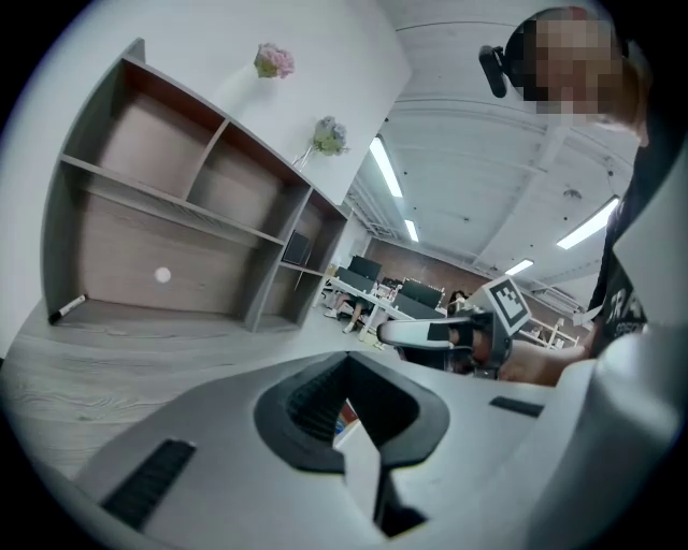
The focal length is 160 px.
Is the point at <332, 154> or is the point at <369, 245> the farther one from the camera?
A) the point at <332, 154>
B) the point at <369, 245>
B)
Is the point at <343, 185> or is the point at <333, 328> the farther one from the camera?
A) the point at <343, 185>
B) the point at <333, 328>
B)
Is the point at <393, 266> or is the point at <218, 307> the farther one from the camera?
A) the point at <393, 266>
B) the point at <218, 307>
A)
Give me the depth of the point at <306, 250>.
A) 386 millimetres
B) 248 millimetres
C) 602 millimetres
C)
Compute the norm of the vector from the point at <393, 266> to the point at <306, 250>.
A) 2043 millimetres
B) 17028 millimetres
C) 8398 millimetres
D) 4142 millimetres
D)
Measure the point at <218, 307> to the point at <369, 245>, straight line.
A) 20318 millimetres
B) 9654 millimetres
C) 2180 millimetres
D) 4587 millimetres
D)
